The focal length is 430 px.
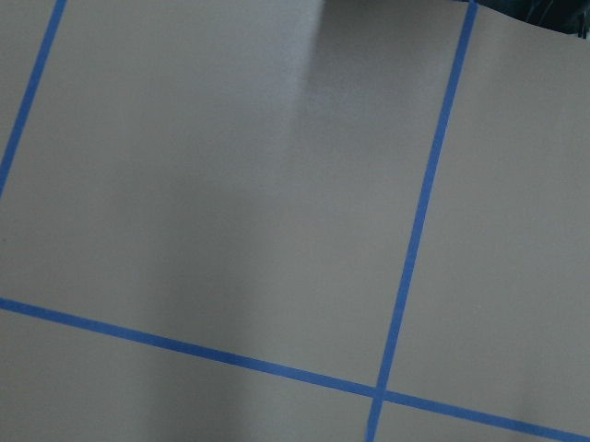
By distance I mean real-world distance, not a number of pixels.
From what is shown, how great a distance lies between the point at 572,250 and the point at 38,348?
52.4cm

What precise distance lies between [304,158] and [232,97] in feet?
0.307

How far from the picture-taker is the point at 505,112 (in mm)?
432

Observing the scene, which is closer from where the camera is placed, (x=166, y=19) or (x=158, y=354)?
(x=158, y=354)

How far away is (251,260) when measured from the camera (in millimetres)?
409

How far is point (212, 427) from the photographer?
1.298 feet

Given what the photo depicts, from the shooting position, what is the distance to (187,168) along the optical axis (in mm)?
413

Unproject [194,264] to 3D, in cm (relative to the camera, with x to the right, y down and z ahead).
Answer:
(-9.7, 4.3, 40.7)

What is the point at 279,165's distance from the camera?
418mm

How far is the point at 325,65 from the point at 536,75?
0.217 m

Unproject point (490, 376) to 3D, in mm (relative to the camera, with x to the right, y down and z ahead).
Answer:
(189, 152, 412)

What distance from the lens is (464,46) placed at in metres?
0.434

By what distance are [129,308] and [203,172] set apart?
14.6 centimetres

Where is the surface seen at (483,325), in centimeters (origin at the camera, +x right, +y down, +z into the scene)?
(18.3, 10.4, 41.6)

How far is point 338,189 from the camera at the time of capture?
0.419 metres

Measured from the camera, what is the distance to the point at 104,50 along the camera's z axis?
0.418 meters

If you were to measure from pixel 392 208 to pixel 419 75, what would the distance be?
138mm

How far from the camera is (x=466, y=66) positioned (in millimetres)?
433

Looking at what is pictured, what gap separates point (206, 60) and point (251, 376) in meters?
0.310
